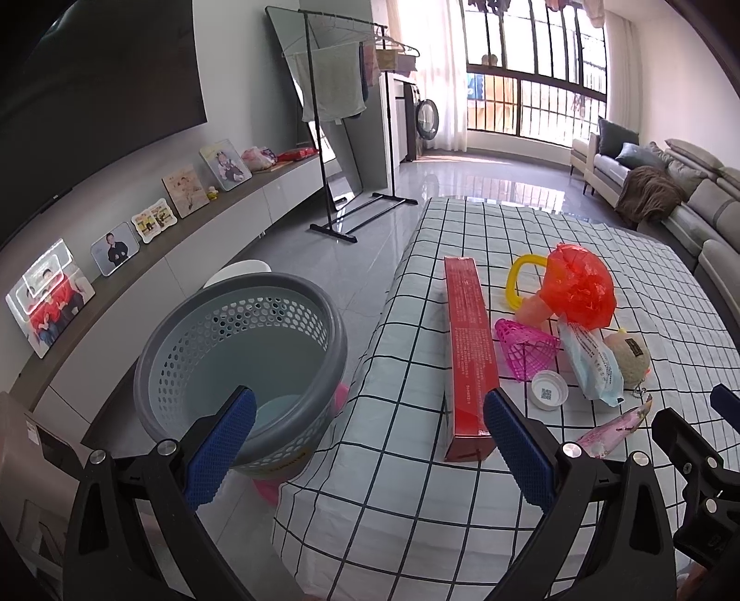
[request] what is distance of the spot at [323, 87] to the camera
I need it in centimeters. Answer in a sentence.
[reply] The z-distance from the camera to the spot at [323, 87] is 96.5 cm.
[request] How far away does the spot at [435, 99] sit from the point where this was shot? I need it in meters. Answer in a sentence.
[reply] In camera coordinates, the spot at [435, 99] has a depth of 2.456 m.
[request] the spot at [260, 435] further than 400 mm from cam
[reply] No.
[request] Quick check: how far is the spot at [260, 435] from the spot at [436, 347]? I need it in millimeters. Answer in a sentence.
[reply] The straight-line distance between the spot at [260, 435] and the spot at [436, 347] is 185 mm.
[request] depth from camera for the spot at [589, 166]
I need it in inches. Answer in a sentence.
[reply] In this image, the depth of the spot at [589, 166] is roughly 65.1 in.
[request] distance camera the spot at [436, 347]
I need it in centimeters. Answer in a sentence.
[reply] The spot at [436, 347] is at a depth of 27.9 cm.
